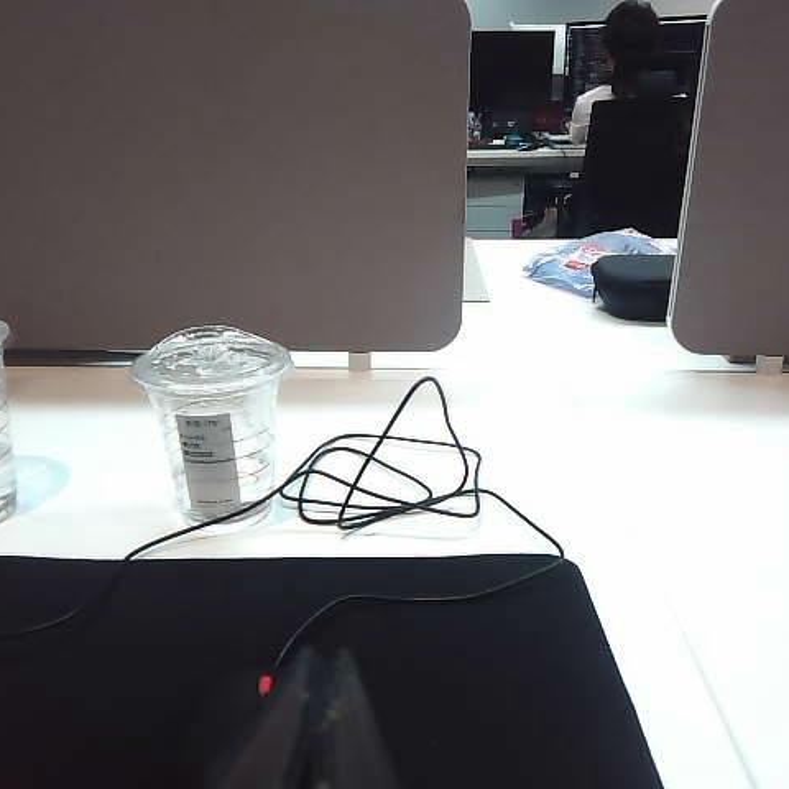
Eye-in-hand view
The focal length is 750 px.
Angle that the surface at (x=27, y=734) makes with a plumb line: 89 deg
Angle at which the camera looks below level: 22 deg
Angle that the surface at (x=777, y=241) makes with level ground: 86 deg
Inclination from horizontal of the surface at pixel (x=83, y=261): 85 deg
